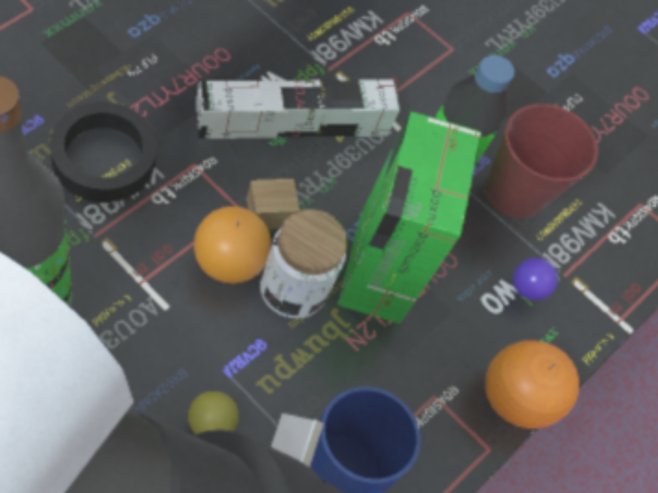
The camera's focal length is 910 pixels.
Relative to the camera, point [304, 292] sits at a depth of 32 inches.
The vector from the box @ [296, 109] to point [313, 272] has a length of 8 inches.
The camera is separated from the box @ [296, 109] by 36 inches.
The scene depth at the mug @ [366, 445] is 31 inches.
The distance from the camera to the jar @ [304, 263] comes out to 30 inches.
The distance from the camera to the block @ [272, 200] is 34 inches.
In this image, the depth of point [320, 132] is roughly 38 inches.
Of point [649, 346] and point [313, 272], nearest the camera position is point [313, 272].
